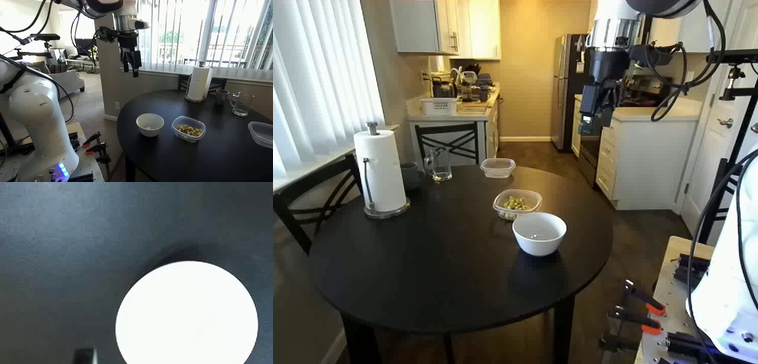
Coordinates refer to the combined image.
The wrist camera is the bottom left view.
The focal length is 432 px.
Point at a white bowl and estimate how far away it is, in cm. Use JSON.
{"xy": [187, 325], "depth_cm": 55.9}
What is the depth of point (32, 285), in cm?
54.9
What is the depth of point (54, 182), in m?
0.51
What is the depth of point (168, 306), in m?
0.55
